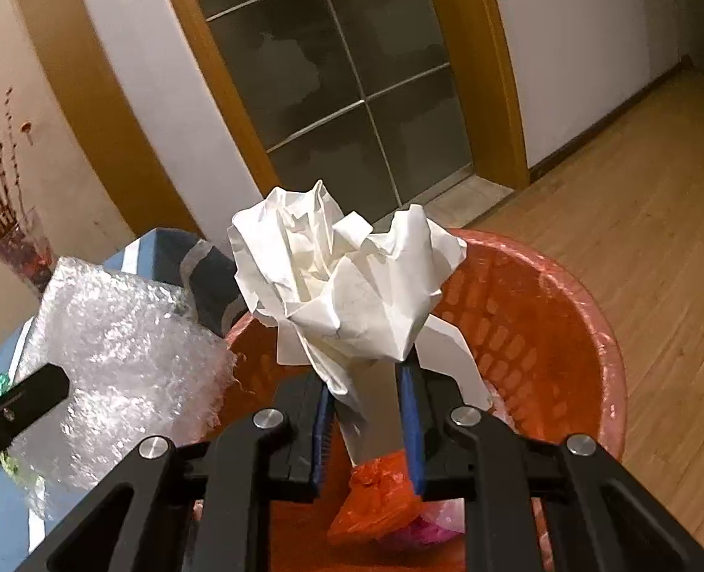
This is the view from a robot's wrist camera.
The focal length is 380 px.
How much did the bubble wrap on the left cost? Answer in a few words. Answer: Can't tell from the photo.
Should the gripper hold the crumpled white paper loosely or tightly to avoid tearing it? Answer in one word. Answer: Loosely
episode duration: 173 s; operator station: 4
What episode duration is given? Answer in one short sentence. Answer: The episode duration is 173 s.
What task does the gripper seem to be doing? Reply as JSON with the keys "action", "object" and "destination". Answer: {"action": "throw away", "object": "crumpled white paper", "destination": "basket"}
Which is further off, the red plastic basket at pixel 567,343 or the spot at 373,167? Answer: spot at 373,167
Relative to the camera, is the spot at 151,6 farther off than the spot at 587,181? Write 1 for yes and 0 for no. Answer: 0
